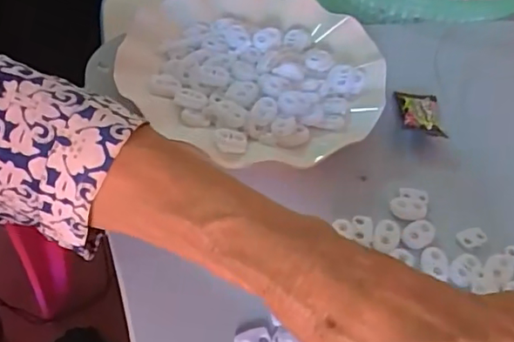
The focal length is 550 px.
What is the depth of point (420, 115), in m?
0.385
